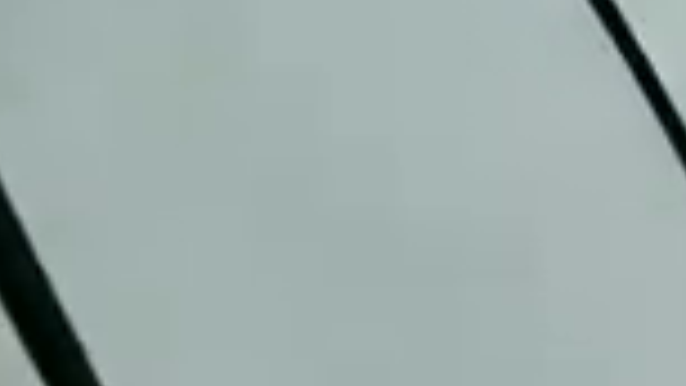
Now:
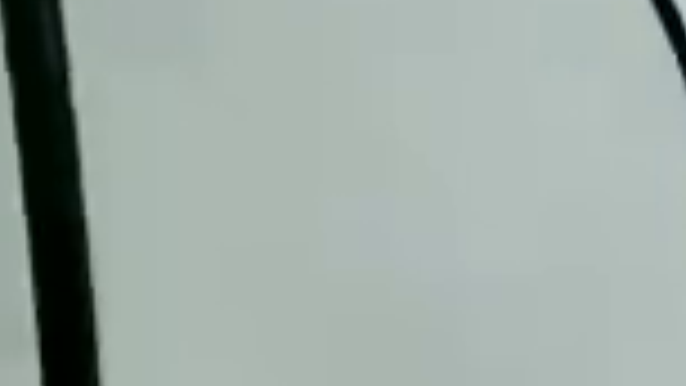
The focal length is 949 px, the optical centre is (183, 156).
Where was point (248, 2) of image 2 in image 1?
[136, 2]
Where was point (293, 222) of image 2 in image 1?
[208, 204]
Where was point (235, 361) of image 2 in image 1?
[169, 346]
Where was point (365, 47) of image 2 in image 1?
[258, 27]
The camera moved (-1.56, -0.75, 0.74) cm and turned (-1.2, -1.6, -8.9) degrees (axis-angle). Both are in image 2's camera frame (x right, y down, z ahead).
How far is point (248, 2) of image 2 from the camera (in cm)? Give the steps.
Match in image 1: (136, 2)
Lens distortion: small
Without the rotation = (136, 2) rotated by (1.2, 1.6, 8.9) degrees = (188, -22)
Disparity in x = 188 - 248 = -60 px
Pixels from centre = 188 - 183 = 5 px
Depth = (focal length × move right - pixels from centre × move ahead) / disparity = (949 × (-1.56) - 5 × 0.74) / (-60) = (-1480.44 - 3.7) / (-60) = -1484.14 / (-60) = 24.7 cm
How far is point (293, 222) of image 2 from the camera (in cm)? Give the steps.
Match in image 1: (208, 204)
Lens distortion: small
Without the rotation = (208, 204) rotated by (1.2, 1.6, 8.9) degrees = (228, 190)
Disparity in x = 228 - 293 = -65 px
Pixels from centre = 228 - 183 = 45 px
Depth = (focal length × move right - pixels from centre × move ahead) / disparity = (949 × (-1.56) - 45 × 0.74) / (-65) = (-1480.44 - 33.3) / (-65) = -1513.74 / (-65) = 23.3 cm
